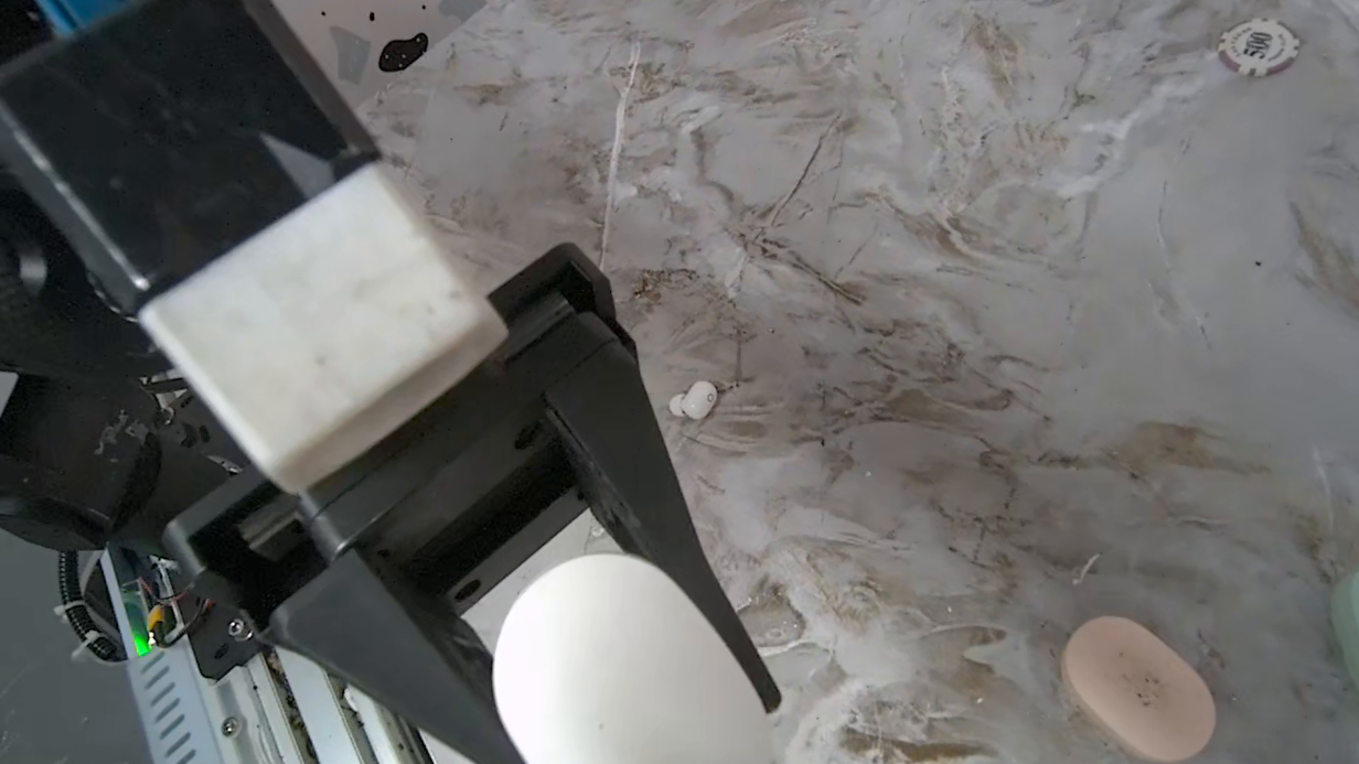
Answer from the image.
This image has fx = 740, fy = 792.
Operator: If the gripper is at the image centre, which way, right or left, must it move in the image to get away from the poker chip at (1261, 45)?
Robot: Left.
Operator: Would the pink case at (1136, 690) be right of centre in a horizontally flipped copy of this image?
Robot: No.
